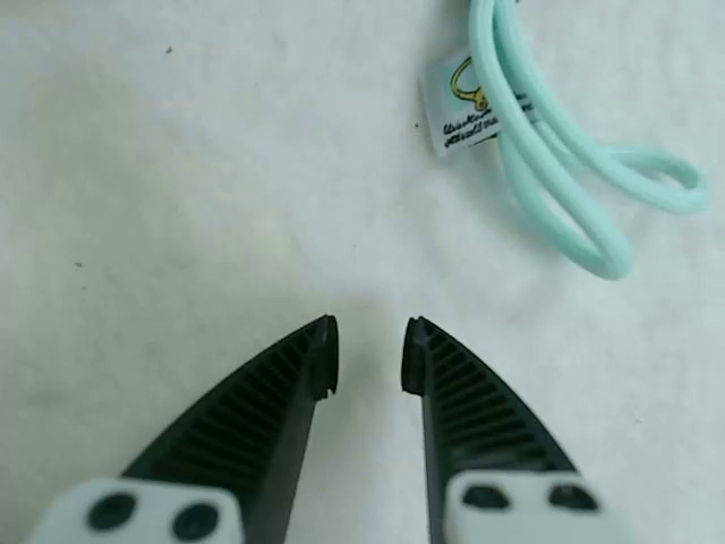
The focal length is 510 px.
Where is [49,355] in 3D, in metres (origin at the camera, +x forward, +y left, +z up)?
(0.165, 0.098, -0.029)

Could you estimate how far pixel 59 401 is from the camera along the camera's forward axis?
0.163 m

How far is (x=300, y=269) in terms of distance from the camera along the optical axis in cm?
17.1

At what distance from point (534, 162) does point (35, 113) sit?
0.159 metres

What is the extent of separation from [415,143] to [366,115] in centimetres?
1.9

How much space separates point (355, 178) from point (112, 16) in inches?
3.67

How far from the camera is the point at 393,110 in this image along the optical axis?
173 mm

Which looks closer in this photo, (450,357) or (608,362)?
(450,357)

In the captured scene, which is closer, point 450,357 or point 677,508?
point 450,357

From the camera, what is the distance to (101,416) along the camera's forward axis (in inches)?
6.40

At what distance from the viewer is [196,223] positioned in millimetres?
167

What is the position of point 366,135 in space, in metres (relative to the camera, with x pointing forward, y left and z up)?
(0.172, -0.003, 0.044)

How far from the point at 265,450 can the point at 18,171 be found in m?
0.127

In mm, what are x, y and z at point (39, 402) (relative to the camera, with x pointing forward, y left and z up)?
(163, 101, -43)

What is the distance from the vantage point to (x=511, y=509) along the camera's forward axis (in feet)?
0.241

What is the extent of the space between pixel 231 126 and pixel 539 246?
4.50 inches

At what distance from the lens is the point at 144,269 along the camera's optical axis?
0.543 feet

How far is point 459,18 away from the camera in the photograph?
17.7 cm

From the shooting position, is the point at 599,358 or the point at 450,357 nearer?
the point at 450,357

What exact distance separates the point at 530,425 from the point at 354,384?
0.276ft

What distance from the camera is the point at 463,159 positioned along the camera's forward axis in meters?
0.176
